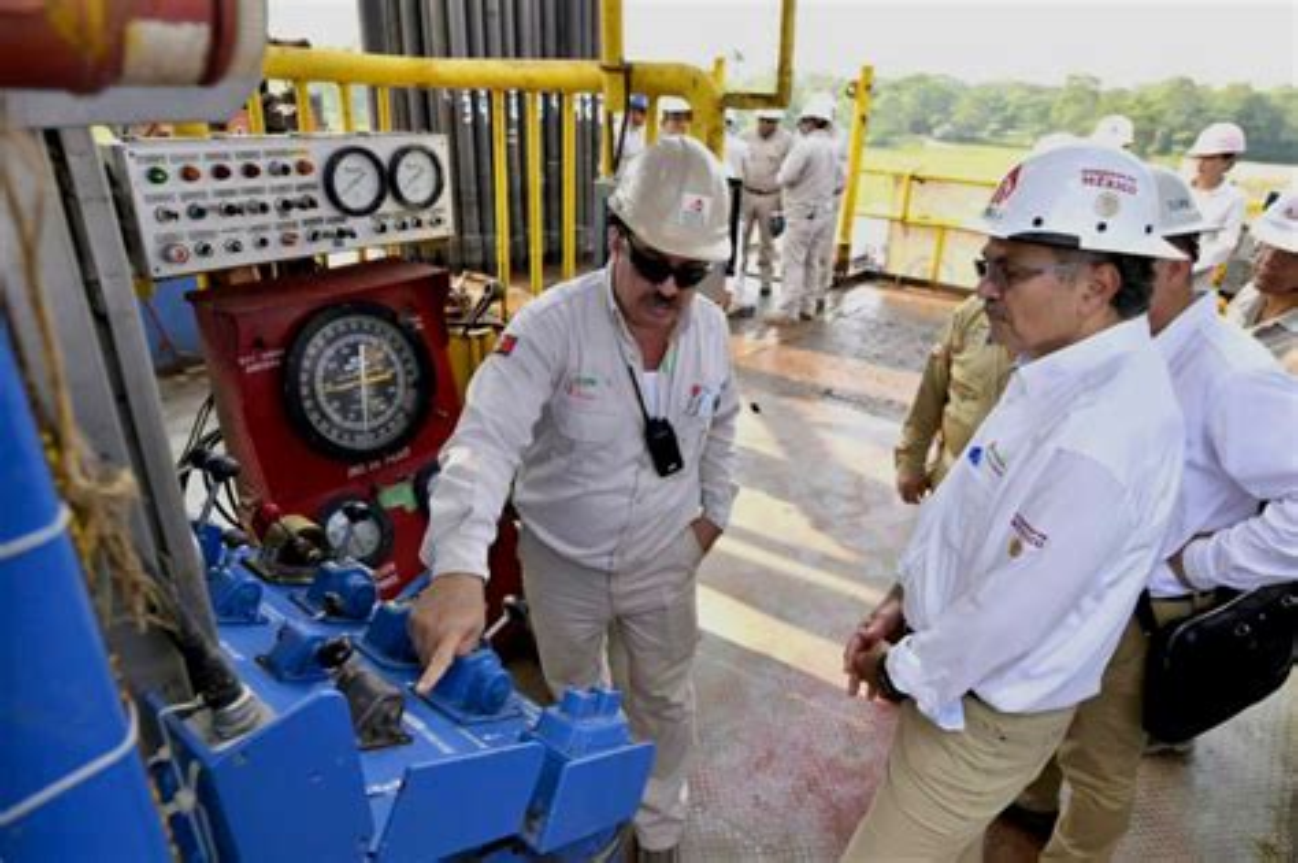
| Euclidean distance the eyeglasses at column 1014, row 272 to the round gauge dial at column 357, row 382 (meters) | 1.3 |
| approx. length of the black radio on belt (meters) | 0.2 |
| estimated width of the round gauge dial at column 357, row 382 (meters) | 0.3 |
| the metal pipe at column 428, row 69 depth estimate (meters) | 2.5 |
| less depth (the round gauge dial at column 357, row 382 vs the eyeglasses at column 1014, row 272) | eyeglasses |
